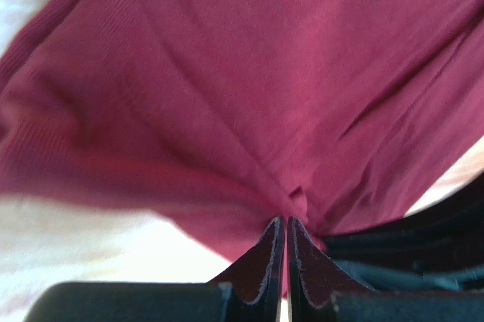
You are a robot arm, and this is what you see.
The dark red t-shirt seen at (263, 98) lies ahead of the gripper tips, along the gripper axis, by 4 cm.
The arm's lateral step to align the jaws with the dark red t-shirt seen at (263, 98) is 1 cm left.
